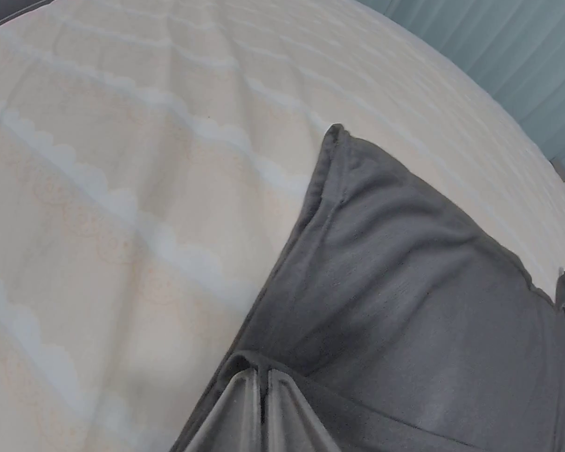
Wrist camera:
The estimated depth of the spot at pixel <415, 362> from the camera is 11.5 cm.
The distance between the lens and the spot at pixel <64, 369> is 6.6 cm.
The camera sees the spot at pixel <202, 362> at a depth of 8.9 cm.
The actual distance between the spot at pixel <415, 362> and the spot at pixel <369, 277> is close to 5.6 cm.
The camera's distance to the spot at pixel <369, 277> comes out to 13.0 cm.
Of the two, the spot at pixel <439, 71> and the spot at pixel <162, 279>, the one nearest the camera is the spot at pixel <162, 279>.
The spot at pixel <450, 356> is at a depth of 12.4 cm.
